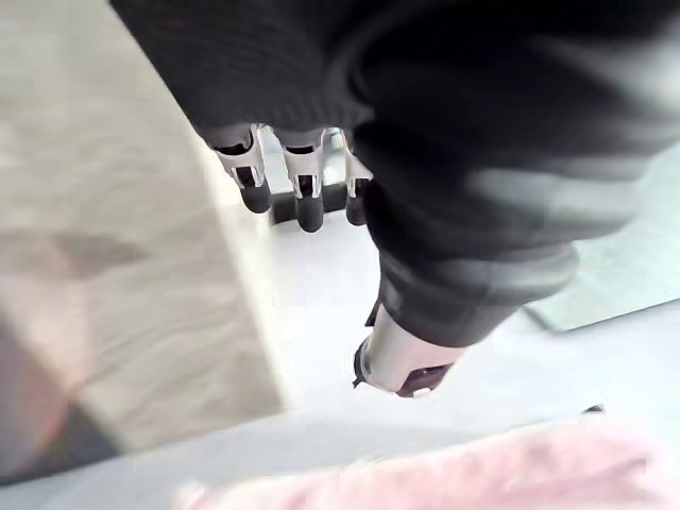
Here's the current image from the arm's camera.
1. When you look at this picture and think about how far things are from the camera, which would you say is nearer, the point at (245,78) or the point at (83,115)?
the point at (245,78)
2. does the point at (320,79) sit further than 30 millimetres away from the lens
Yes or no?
yes
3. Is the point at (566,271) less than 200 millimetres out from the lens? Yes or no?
yes
